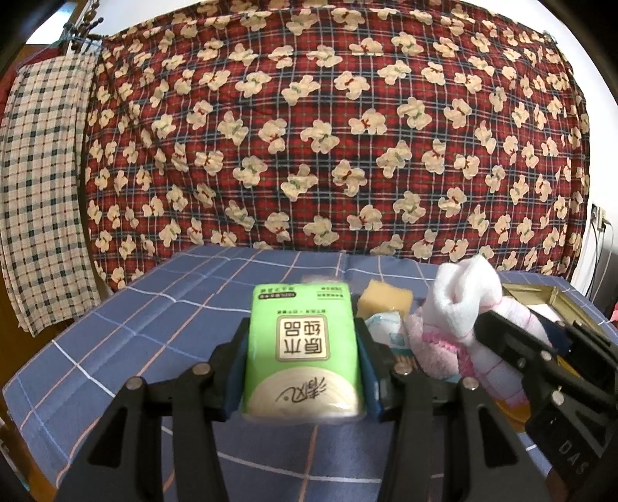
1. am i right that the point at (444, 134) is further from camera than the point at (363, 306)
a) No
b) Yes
b
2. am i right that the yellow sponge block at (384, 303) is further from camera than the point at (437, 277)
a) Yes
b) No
a
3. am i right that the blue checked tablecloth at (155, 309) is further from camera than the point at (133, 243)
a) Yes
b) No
b
